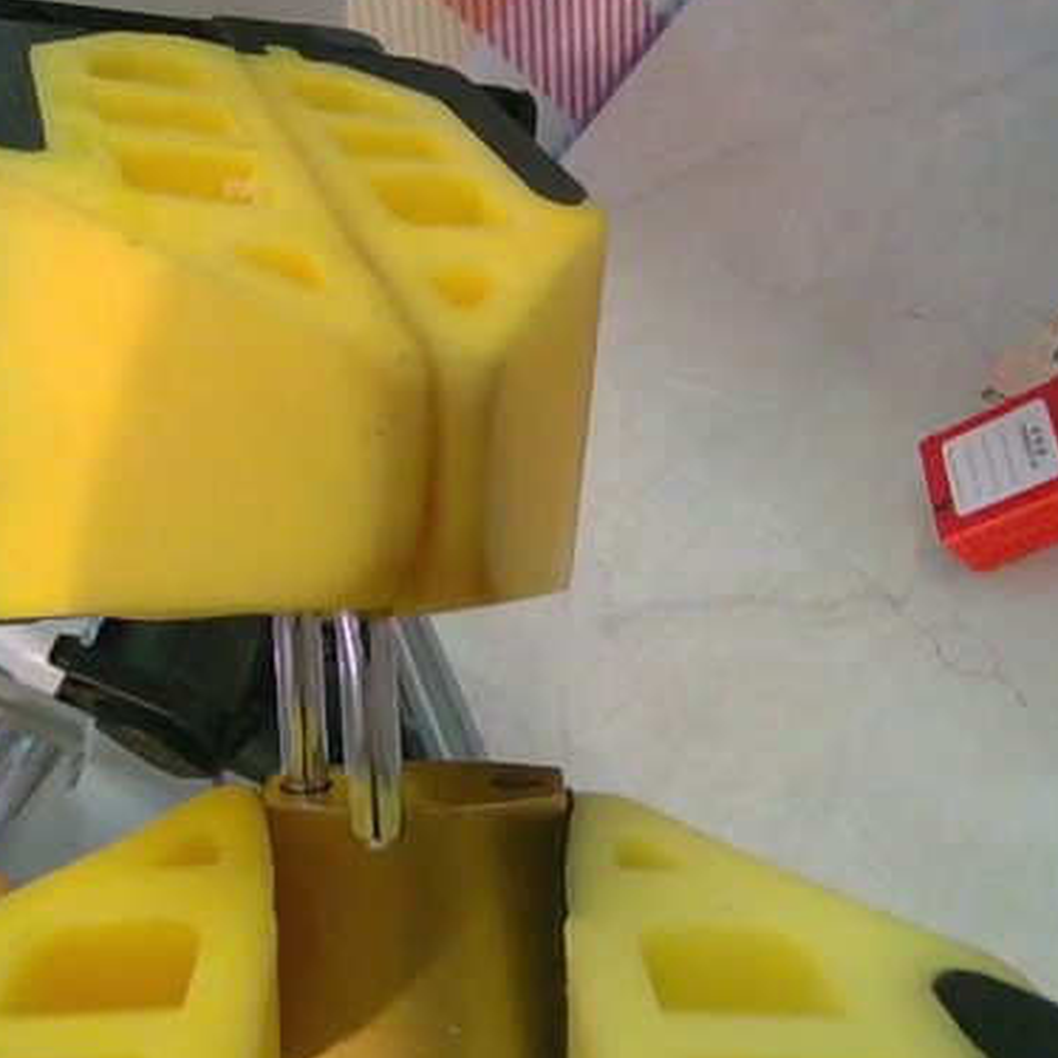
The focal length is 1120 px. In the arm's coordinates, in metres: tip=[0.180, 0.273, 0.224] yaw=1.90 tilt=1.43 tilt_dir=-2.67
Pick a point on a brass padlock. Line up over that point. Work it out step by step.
Brass padlock: pixel (417, 960)
Going straight down, the gripper lands at: (420, 858)
Error right in the image ≈ 0.002 m
Error up in the image ≈ -0.010 m
Image right, in the arm's axes = (cos(yaw), sin(yaw)) = (cos(1.90), sin(1.90)) = (-0.323, 0.946)
Image up, in the arm's axes = (-sin(yaw), cos(yaw)) = (-0.946, -0.323)
Move = error right · image right + error up · image up = 0.002 · (-0.323, 0.946) + (-0.010) · (-0.946, -0.323) = (0.009, 0.005) m
Target = tip + move = (0.180, 0.273) + (0.009, 0.005) = (0.189, 0.278) m
Length of the move = √(0.009² + 0.005²) = 0.010 m
Lined up to begin with (within 0.02 m)? 0.010 < 0.02, so yes
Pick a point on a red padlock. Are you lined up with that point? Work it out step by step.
Red padlock: pixel (1031, 468)
Going straight down, the gripper lands at: (420, 858)
Error right in the image ≈ 0.037 m
Error up in the image ≈ 0.177 m
Image right, in the arm's axes = (cos(yaw), sin(yaw)) = (cos(1.90), sin(1.90)) = (-0.323, 0.946)
Image up, in the arm's axes = (-sin(yaw), cos(yaw)) = (-0.946, -0.323)
Move = error right · image right + error up · image up = 0.037 · (-0.323, 0.946) + 0.177 · (-0.946, -0.323) = (-0.179, -0.022) m
Target = tip + move = (0.180, 0.273) + (-0.179, -0.022) = (0.001, 0.251) m
Length of the move = √((-0.179)² + (-0.022)²) = 0.180 m
Lined up (within 0.02 m)? 0.180 ≥ 0.02, so no
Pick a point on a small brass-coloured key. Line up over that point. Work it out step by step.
Small brass-coloured key: pixel (1045, 338)
Going straight down, the gripper lands at: (420, 858)
Error right in the image ≈ 0.059 m
Error up in the image ≈ 0.235 m
Image right, in the arm's axes = (cos(yaw), sin(yaw)) = (cos(1.90), sin(1.90)) = (-0.323, 0.946)
Image up, in the arm's axes = (-sin(yaw), cos(yaw)) = (-0.946, -0.323)
Move = error right · image right + error up · image up = 0.059 · (-0.323, 0.946) + 0.235 · (-0.946, -0.323) = (-0.241, -0.020) m
Target = tip + move = (0.180, 0.273) + (-0.241, -0.020) = (-0.061, 0.253) m
Length of the move = √((-0.241)² + (-0.020)²) = 0.242 m
Lined up to begin with (within 0.02 m)? 0.242 ≥ 0.02, so no
